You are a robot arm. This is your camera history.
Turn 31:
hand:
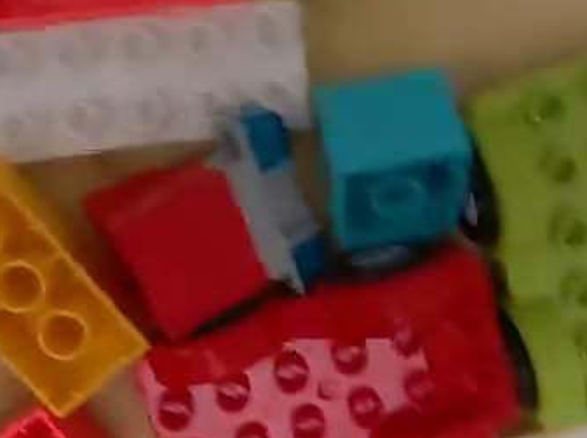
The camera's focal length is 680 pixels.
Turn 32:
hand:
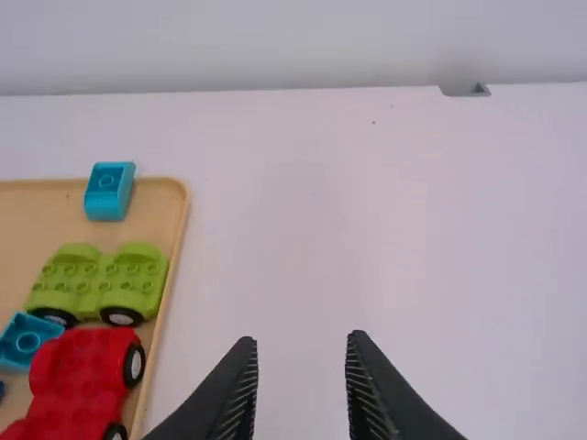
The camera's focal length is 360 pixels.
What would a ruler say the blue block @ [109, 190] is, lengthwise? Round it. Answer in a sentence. The real-world length of the blue block @ [109, 190] comes to approximately 6 cm.
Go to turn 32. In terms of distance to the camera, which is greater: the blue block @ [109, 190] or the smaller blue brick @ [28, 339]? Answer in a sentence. Between the blue block @ [109, 190] and the smaller blue brick @ [28, 339], the more distant from the lens is the blue block.
